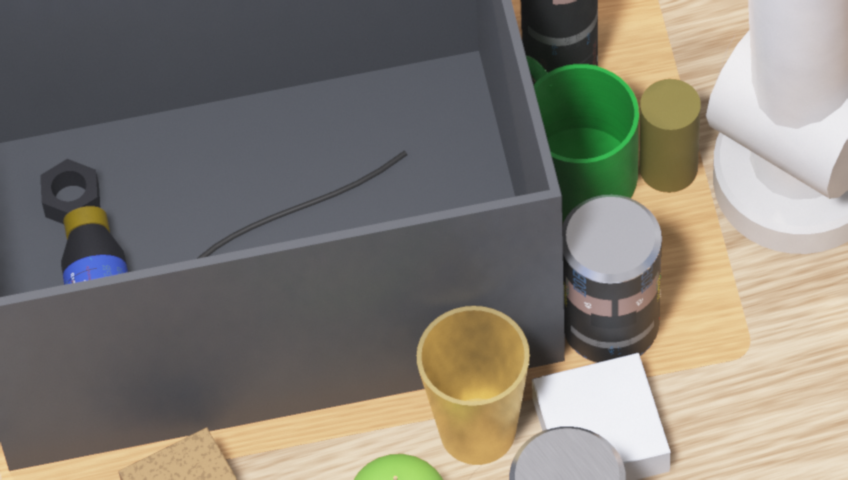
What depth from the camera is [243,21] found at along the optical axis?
2.652 m

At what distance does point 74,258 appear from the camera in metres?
2.626

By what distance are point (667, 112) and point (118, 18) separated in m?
0.375

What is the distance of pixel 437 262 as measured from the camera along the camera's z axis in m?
2.470

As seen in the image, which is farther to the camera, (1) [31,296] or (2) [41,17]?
(2) [41,17]

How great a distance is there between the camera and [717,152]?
265.9 cm

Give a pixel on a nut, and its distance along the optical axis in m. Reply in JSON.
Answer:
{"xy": [64, 179], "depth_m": 2.692}

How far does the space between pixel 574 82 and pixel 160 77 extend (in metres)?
0.287

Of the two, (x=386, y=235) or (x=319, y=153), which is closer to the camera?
(x=386, y=235)

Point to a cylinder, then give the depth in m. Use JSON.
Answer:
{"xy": [669, 135], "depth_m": 2.617}

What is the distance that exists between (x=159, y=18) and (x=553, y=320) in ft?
1.111

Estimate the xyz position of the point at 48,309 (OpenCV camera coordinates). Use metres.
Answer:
(-0.234, 0.043, 2.423)

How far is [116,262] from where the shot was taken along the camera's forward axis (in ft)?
8.617

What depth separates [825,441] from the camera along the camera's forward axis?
258.3 centimetres

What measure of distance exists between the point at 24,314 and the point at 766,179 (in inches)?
20.97

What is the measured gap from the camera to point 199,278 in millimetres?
2427

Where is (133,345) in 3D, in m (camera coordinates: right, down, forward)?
(-0.186, 0.067, 2.484)

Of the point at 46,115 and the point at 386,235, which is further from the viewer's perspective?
the point at 46,115

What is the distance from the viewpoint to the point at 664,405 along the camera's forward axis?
260.1 centimetres
